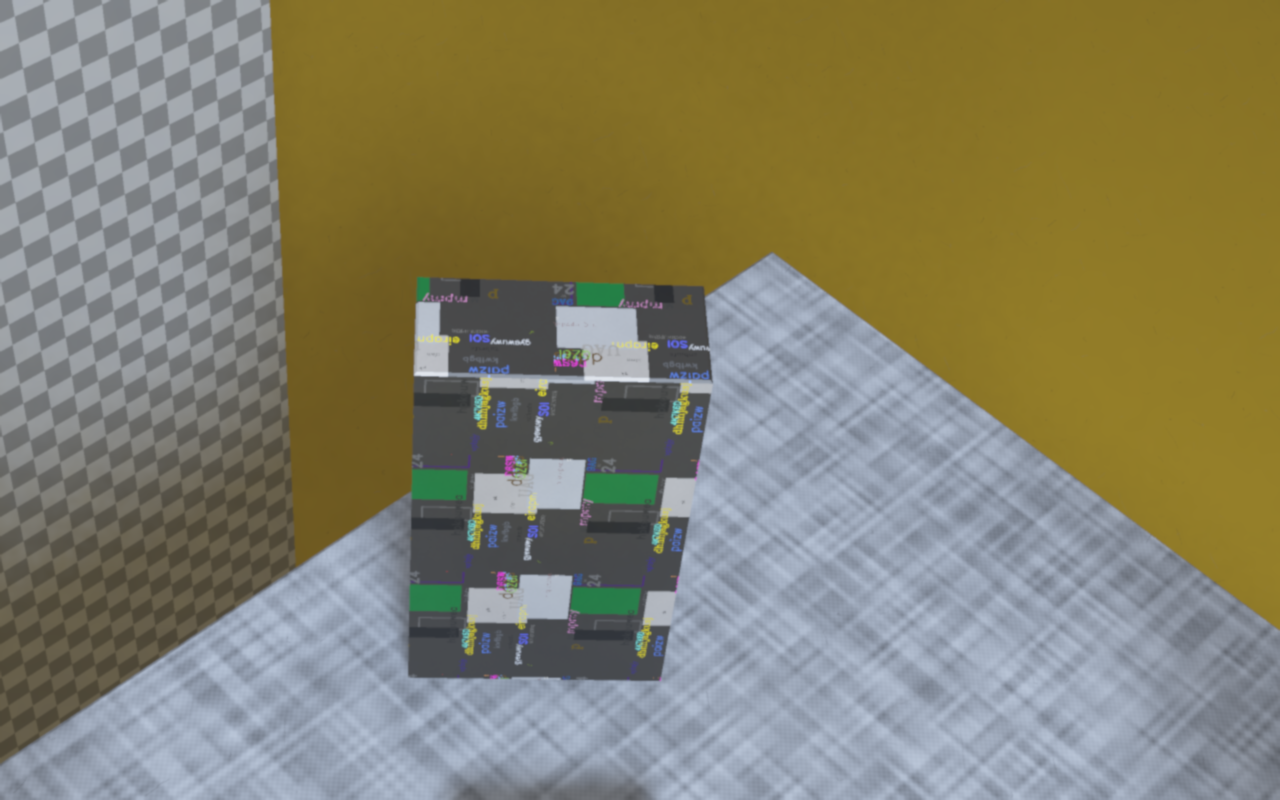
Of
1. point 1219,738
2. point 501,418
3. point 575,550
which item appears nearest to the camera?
point 501,418

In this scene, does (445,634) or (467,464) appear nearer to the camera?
(467,464)

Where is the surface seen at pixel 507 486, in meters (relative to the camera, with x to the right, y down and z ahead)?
(-0.041, 0.027, 0.665)

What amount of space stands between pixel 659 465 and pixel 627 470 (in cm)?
1.0

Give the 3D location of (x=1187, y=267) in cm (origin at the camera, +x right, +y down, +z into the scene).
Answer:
(54.0, -13.1, 210.0)

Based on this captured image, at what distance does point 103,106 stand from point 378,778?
499mm

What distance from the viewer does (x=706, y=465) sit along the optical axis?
819 mm

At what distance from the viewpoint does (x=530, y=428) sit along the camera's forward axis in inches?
25.38

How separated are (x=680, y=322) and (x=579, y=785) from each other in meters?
0.173

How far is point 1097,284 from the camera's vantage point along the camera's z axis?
207.2 cm

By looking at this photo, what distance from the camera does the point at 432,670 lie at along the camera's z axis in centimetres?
73.8

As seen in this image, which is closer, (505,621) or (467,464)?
(467,464)

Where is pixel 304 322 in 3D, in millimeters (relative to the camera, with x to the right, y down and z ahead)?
(-306, -71, 1941)

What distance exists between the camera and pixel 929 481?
2.704ft

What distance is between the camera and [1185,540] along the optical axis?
186.6cm

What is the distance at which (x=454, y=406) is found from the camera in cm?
63.6

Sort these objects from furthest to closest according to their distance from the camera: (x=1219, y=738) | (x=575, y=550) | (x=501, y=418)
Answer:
(x=1219, y=738)
(x=575, y=550)
(x=501, y=418)

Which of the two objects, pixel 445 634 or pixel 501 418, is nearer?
pixel 501 418

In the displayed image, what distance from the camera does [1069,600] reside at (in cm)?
79.2

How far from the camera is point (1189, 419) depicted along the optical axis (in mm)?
1963

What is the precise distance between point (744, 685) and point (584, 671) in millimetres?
58

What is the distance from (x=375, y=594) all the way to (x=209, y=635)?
60 mm

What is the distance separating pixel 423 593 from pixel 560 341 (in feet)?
0.380
